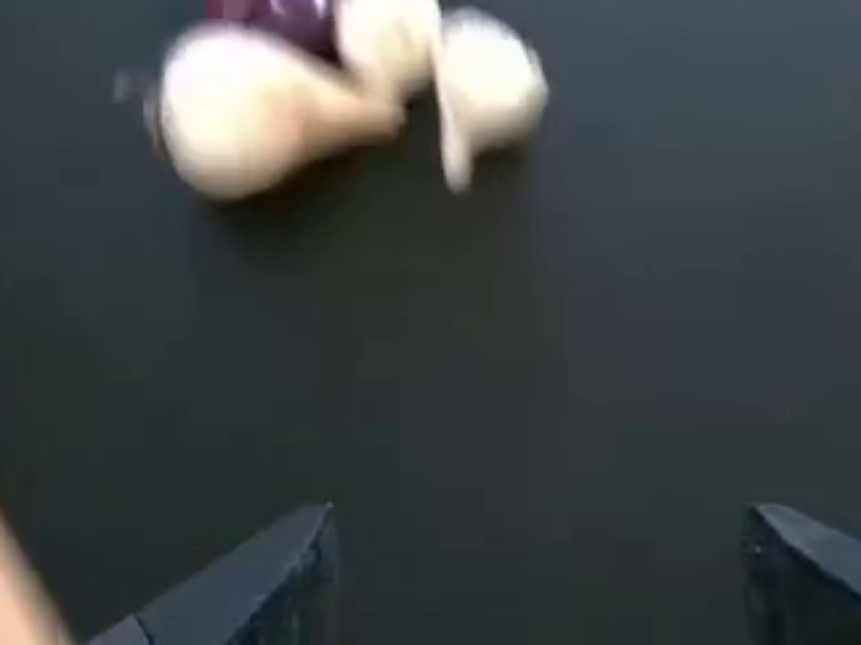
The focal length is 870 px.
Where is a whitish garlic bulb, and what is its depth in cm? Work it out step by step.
Pixel: (261, 110)
Opposite edges: (231, 197), (303, 55)
Apparent span = √((303 - 231)² + (197 - 55)²) = 159 px
True span ≈ 4.9 cm
Depth = focal length × true span / apparent span = 870 × 4.9 / 159 = 26.8 cm
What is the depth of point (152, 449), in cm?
26.9
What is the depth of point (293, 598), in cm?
8.8
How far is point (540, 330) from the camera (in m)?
0.266
